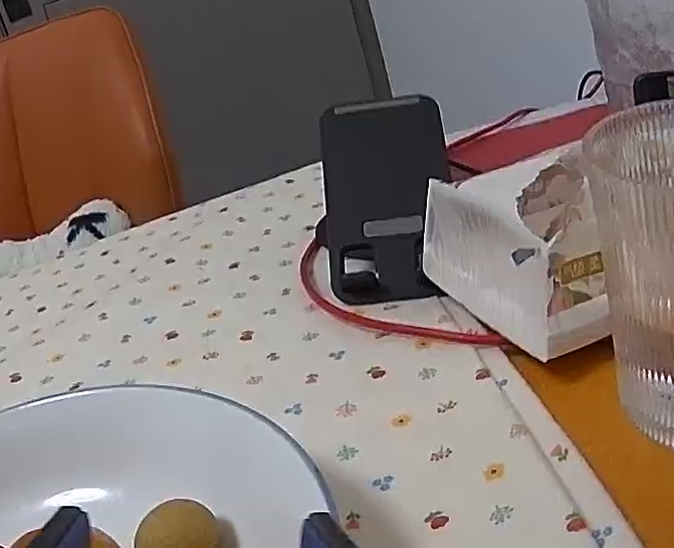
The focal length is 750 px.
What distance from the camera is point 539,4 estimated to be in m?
1.06

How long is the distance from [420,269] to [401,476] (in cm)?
13.1

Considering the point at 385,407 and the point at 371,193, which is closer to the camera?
the point at 385,407

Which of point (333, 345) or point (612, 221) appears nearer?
point (612, 221)

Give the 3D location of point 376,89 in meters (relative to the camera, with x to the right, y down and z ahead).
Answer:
(0.106, -0.454, 1.827)

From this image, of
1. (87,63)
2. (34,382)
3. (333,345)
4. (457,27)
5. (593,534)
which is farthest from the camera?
(457,27)

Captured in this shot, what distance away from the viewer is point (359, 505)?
24.5cm

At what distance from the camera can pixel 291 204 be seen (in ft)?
1.65

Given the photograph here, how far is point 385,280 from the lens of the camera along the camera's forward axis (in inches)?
14.36

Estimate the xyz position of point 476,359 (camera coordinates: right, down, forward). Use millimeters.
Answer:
(57, 33, 300)

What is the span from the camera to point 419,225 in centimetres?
37.4

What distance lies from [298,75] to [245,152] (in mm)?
227

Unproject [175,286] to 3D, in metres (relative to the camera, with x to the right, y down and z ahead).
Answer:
(-0.094, 0.007, 0.432)

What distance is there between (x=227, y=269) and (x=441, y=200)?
0.16 metres

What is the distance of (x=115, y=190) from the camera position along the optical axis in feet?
2.37

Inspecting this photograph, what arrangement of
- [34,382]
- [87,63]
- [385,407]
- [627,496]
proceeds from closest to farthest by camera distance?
[627,496] → [385,407] → [34,382] → [87,63]

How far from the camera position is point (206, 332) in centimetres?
37.4

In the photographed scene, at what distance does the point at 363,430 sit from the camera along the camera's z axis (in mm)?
279

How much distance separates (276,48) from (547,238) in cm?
156.8

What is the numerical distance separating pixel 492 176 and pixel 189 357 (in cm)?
16.5

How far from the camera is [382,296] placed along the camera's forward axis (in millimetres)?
361

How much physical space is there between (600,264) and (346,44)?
1.60 m

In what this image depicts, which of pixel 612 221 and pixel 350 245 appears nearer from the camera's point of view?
pixel 612 221
